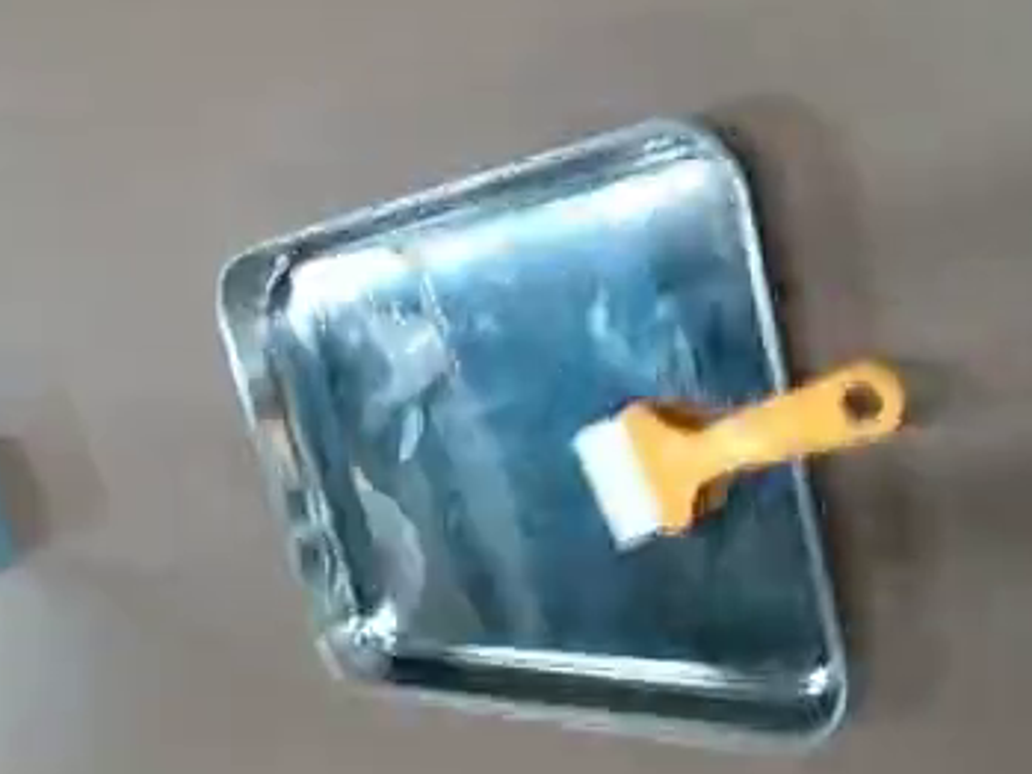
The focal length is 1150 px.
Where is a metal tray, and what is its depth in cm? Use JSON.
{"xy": [406, 592], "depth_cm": 51.6}
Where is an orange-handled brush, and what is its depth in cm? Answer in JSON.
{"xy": [734, 444], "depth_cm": 35.2}
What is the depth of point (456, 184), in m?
0.402
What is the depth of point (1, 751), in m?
0.947
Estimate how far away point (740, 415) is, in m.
0.353
